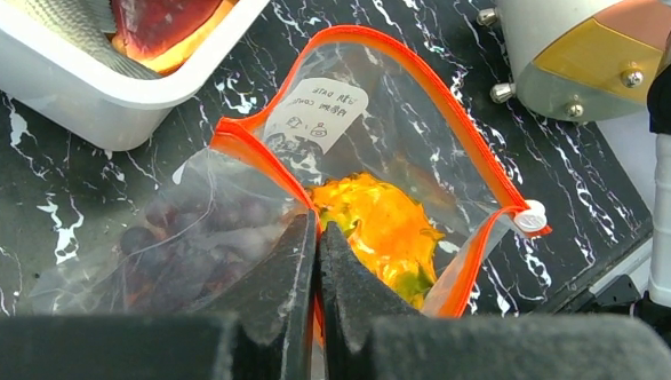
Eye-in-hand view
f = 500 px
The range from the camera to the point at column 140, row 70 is 338 mm.
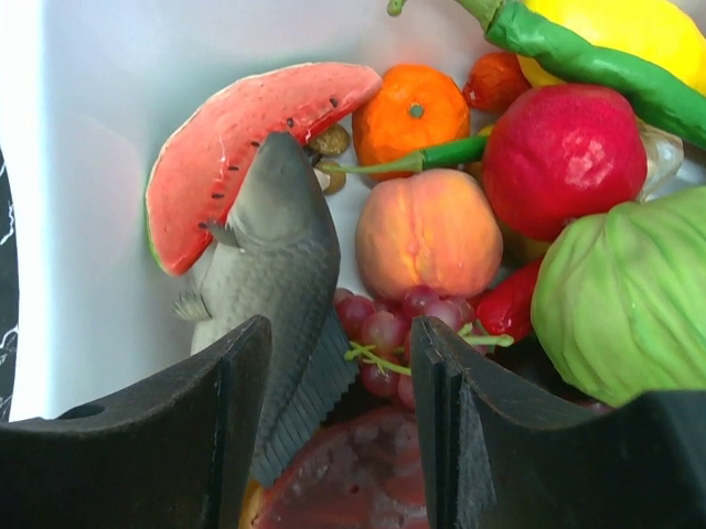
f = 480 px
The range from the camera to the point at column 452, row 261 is 231 mm.
